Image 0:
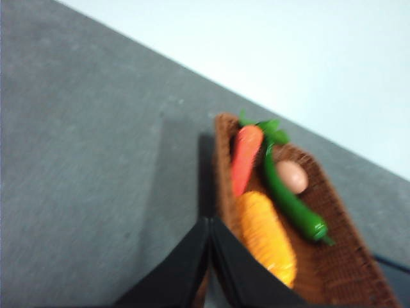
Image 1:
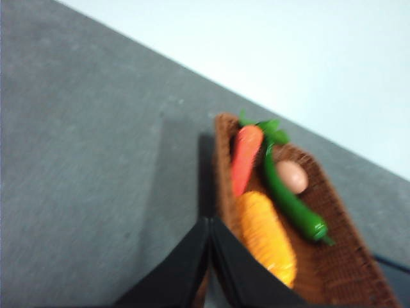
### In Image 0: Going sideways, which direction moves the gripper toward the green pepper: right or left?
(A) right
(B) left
A

